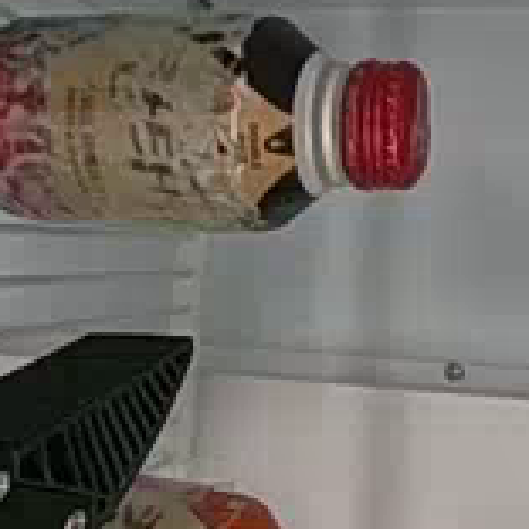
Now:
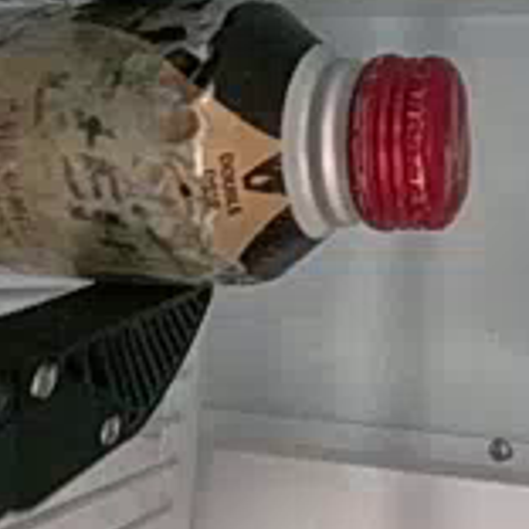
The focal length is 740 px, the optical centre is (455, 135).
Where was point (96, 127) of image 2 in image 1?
[157, 101]
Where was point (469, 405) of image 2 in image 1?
[429, 335]
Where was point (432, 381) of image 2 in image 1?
[397, 316]
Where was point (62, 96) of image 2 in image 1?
[131, 78]
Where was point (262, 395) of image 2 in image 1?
[252, 331]
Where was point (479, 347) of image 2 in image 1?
[437, 287]
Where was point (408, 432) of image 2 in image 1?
[377, 359]
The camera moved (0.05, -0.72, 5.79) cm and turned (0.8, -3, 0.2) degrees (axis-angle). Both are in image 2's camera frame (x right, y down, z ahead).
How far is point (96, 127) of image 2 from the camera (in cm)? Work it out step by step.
In image 1: (157, 101)
Lens distortion: small
Corrected for the turn = (157, 101) rotated by (-0.8, 3, -0.2) degrees = (201, 113)
Shift in x = 201 - 96 = 105 px
Pixels from centre = 201 - 455 = -254 px
Depth = (focal length · move right - pixels from centre · move ahead) / shift = (740 · 0.05 - (-254) · 5.79) / 105 = (37 - (-1470.66)) / 105 = 1507.66 / 105 = 14.4 cm
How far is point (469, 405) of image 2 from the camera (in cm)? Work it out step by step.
In image 1: (429, 335)
Lens distortion: small
Corrected for the turn = (429, 335) rotated by (-0.8, 3, -0.2) degrees = (468, 346)
Shift in y = 346 - 405 = -59 px
Pixels from centre = 346 - 135 = 211 px
Depth = (focal length · move down - pixels from centre · move ahead) / shift = (740 · (-0.72) - 211 · 5.79) / (-59) = (-532.8 - 1221.69) / (-59) = -1754.49 / (-59) = 29.7 cm
